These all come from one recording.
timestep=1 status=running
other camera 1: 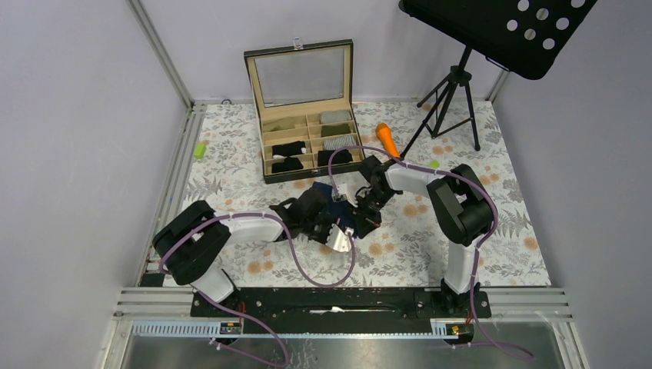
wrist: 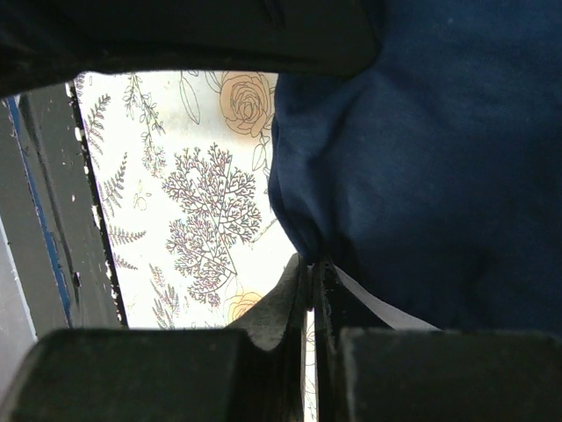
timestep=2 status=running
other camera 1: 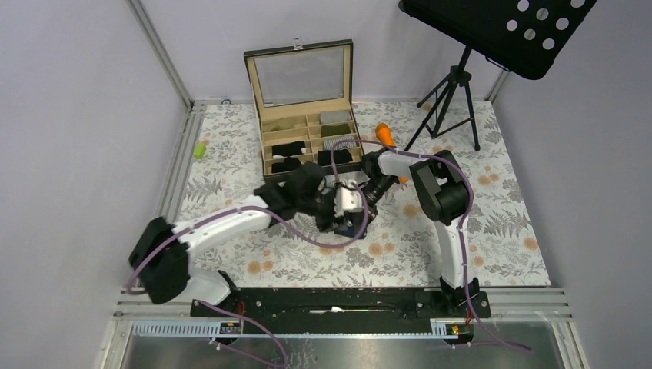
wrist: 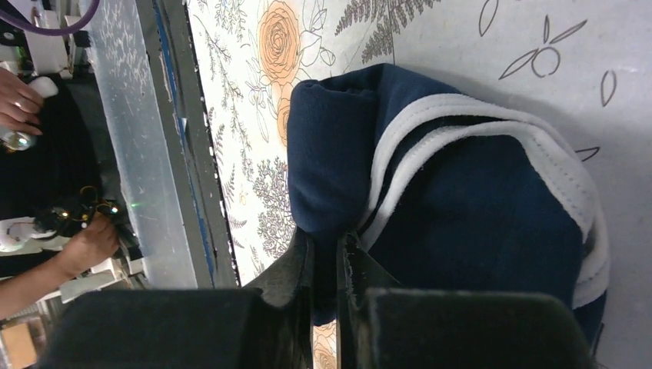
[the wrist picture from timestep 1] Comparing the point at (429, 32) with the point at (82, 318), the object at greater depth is the point at (82, 318).
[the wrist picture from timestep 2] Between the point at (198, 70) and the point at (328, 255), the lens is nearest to the point at (328, 255).
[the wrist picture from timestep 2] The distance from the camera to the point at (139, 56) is 36.3 cm.
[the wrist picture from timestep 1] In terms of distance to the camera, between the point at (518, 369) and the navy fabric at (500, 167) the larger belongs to the navy fabric at (500, 167).
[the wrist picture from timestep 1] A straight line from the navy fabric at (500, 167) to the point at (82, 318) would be 28.5 cm long.
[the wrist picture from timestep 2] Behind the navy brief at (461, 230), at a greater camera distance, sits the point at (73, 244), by 70.1 cm.
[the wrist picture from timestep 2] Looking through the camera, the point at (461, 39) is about 9.8 cm away.
